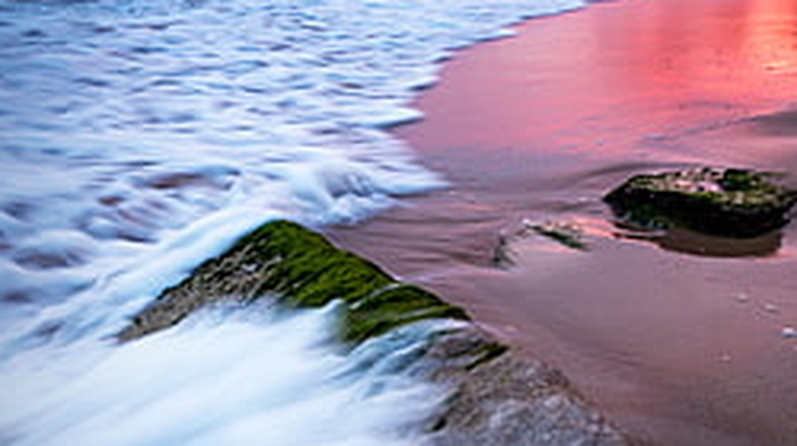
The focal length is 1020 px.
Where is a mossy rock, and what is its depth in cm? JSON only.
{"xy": [298, 285], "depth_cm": 205.1}
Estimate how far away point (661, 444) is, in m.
1.783
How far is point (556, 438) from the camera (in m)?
1.274
